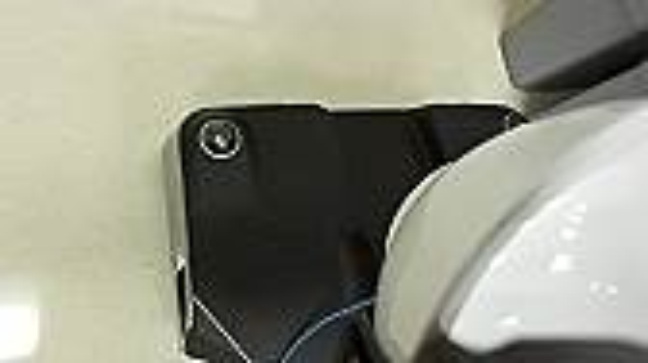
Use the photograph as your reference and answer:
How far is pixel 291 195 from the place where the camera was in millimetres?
479

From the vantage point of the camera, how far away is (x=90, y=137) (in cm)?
71.1

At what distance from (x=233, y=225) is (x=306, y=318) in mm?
147

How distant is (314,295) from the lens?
438 mm

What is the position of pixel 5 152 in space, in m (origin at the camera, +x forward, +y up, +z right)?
(0.639, 0.053, -0.582)

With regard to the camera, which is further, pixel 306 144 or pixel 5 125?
pixel 5 125

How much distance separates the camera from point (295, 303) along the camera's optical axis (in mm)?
430

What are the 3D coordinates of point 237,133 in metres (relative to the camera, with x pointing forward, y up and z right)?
(0.474, 0.066, -0.117)

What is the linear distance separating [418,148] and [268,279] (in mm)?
358

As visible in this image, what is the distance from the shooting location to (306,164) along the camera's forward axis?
0.501m

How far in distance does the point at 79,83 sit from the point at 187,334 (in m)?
0.611

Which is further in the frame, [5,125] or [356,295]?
[5,125]

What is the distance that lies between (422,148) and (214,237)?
38.8cm

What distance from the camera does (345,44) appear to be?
0.866 m

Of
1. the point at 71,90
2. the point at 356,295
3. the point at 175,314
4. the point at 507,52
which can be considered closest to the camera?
the point at 356,295

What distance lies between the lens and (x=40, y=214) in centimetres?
65.4

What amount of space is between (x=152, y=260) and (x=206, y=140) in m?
0.317

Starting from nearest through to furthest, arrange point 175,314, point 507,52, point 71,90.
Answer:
point 175,314
point 71,90
point 507,52

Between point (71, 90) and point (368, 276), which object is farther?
point (71, 90)

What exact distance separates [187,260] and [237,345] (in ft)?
0.379

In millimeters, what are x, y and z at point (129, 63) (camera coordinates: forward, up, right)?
(722, 244, -402)

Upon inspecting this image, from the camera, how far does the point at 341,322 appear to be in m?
0.436

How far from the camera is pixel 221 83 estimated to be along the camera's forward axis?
2.546ft
